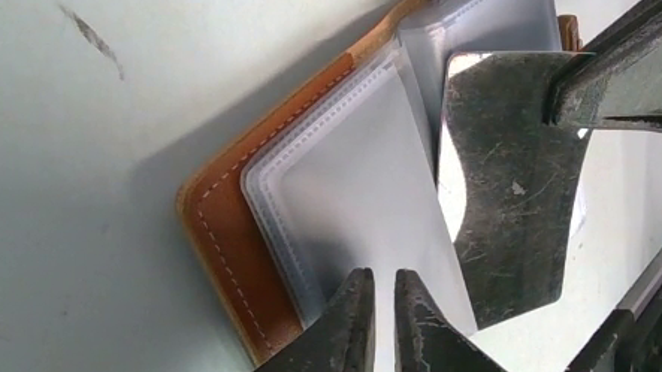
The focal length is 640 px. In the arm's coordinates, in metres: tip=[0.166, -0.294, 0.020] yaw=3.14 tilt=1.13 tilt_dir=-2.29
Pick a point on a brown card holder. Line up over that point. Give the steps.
Brown card holder: at (215, 214)
Spot straight below the gripper: (329, 275)
Offset right in the picture ≈ -0.039 m
Offset up in the picture ≈ 0.021 m
Picture right, in the arm's axes = (cos(yaw), sin(yaw)) = (cos(3.14), sin(3.14)) = (-1.000, 0.002)
Picture up, in the arm's axes = (-sin(yaw), cos(yaw)) = (-0.002, -1.000)
Move = offset right · picture right + offset up · picture up = -0.039 · (-1.000, 0.002) + 0.021 · (-0.002, -1.000) = (0.039, -0.021) m
Target = tip + move = (0.166, -0.294) + (0.039, -0.021) = (0.205, -0.315) m
Distance to move = √(0.039² + (-0.021)²) = 0.044 m
Lined up already (within 0.02 m)? 0.044 ≥ 0.02, so no
